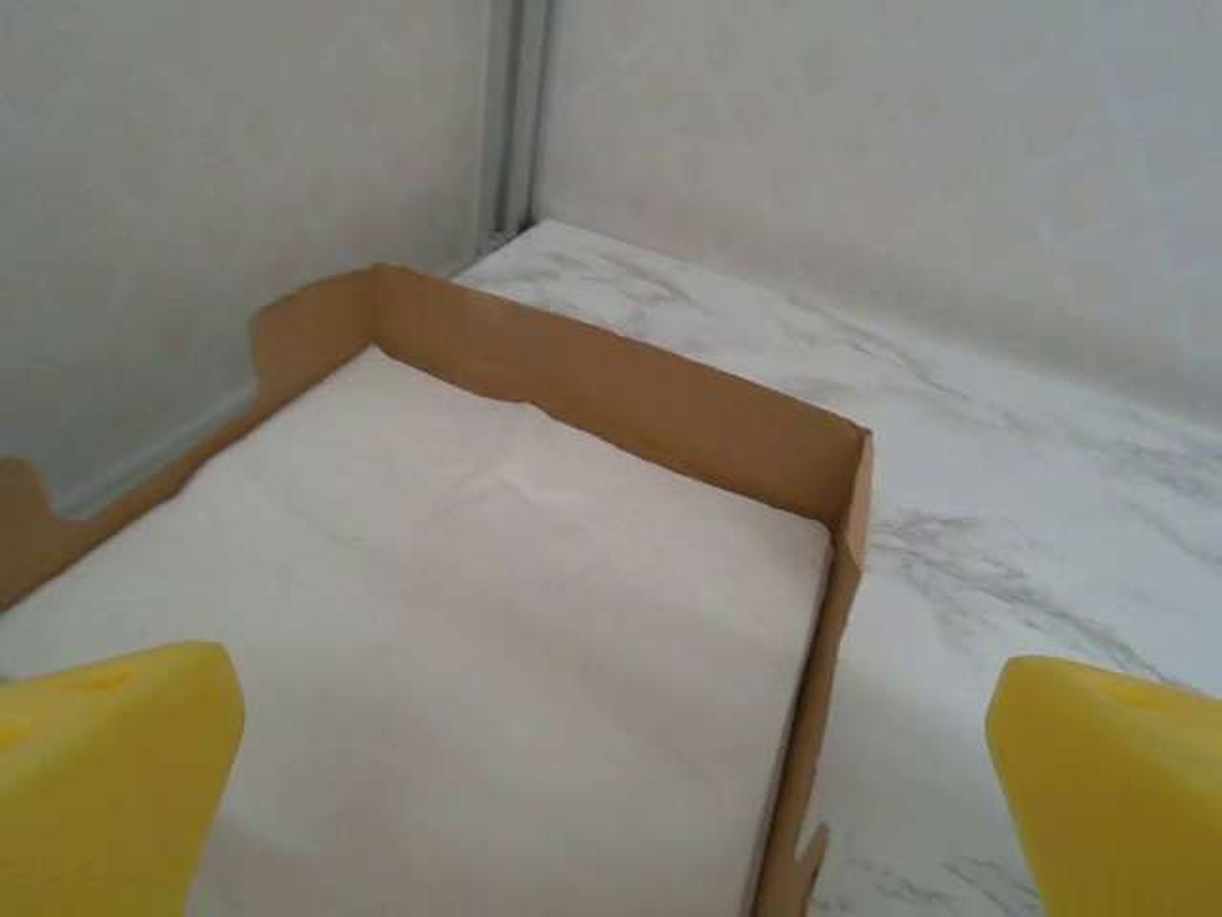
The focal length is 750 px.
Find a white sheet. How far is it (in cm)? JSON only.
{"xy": [516, 640], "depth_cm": 21.4}
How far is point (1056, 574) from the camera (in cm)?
30.1
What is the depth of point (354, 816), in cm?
17.0
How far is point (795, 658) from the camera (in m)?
0.225
